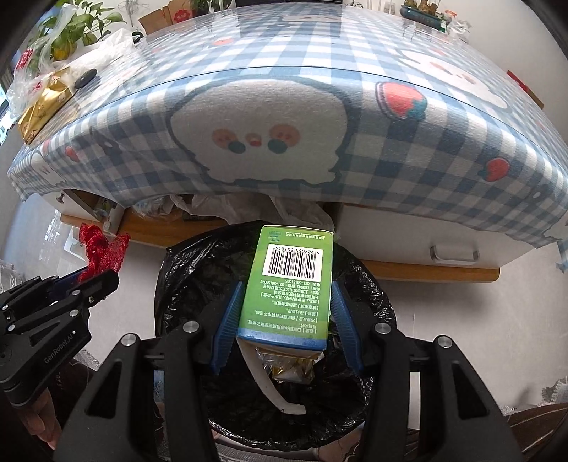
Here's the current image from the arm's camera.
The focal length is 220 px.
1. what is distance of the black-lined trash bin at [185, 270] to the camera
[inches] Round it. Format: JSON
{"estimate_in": 9}
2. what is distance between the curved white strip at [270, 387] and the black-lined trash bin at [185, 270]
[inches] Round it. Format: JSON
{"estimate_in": 7}
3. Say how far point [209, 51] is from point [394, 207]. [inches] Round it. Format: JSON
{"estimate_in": 7}
